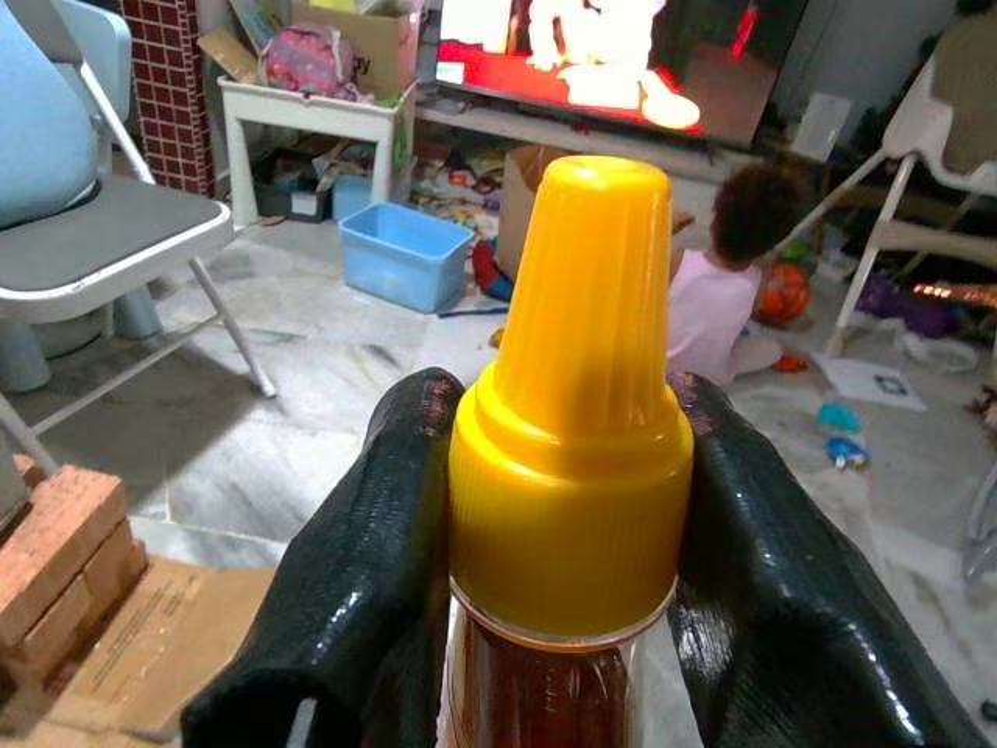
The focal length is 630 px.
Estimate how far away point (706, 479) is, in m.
0.073
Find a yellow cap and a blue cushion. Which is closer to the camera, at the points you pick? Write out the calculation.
Yellow cap: pixel (572, 444), depth ~ 6.5 cm
Blue cushion: pixel (47, 131), depth ~ 88.1 cm
Depths: 6.5 < 88.1
Closer to the camera: yellow cap
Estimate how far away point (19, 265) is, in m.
0.786
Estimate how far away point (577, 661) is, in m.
0.076
